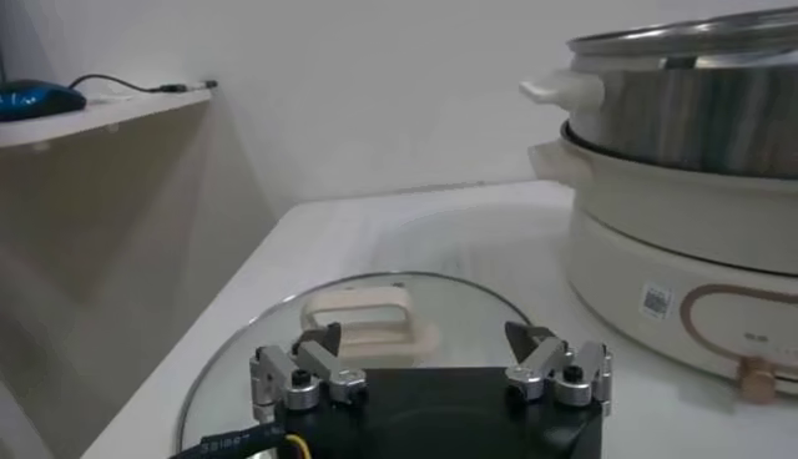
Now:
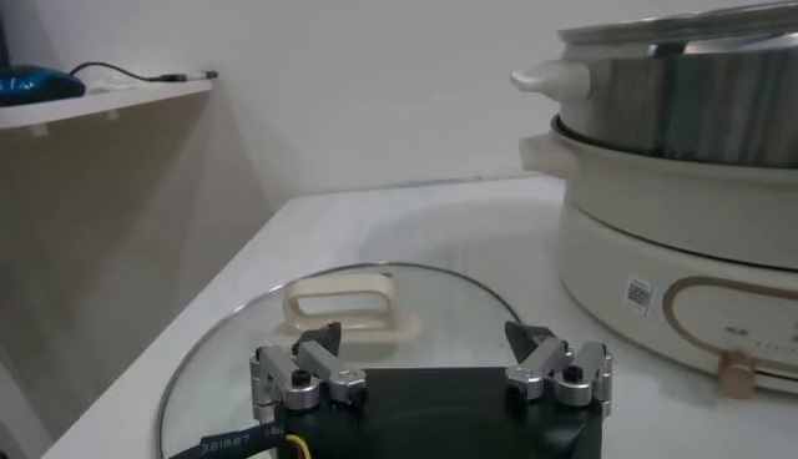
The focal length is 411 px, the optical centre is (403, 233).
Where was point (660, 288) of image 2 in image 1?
[677, 296]
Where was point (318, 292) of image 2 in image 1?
[337, 306]
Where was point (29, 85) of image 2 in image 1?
[30, 100]
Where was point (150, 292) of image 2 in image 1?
[153, 303]
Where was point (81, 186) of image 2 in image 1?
[82, 198]
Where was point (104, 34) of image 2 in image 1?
[102, 46]
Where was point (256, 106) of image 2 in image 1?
[257, 115]
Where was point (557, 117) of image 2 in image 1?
[567, 125]
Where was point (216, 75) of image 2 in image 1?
[215, 84]
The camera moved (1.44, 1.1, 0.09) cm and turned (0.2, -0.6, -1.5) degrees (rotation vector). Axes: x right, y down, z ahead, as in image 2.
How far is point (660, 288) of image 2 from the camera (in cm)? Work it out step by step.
Match in image 1: (677, 296)
Lens distortion: small
Corrected for the turn = (677, 296) rotated by (-0.2, 0.6, 1.5) degrees = (682, 305)
Parallax in x = 682 − 660 = 22 px
Pixels from centre = 682 − 403 = 279 px
Depth = (focal length × move right − pixels from centre × move ahead) / parallax = (411 × 1.44 − 279 × 0.09) / 22 = (591.84 − 25.11) / 22 = 566.73 / 22 = 25.8 cm
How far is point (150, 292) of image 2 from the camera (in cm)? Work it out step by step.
Match in image 1: (153, 303)
Lens distortion: small
Corrected for the turn = (153, 303) rotated by (-0.2, 0.6, 1.5) degrees = (157, 298)
Parallax in x = 157 − 150 = 7 px, too small to triangulate
Depth ≈ 83.9 cm
